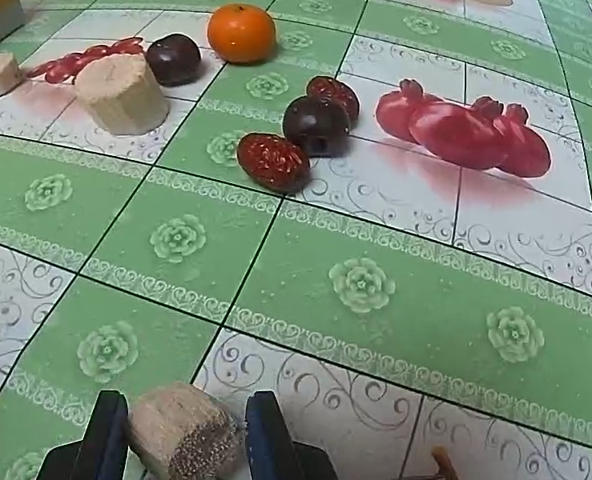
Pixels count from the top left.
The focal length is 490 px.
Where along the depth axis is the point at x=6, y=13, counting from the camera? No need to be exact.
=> I'd estimate 280 millimetres.
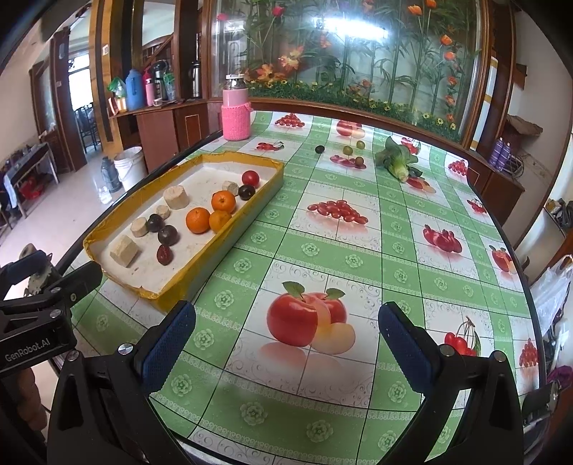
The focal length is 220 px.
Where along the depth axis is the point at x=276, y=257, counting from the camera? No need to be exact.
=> I'd estimate 265 millimetres.
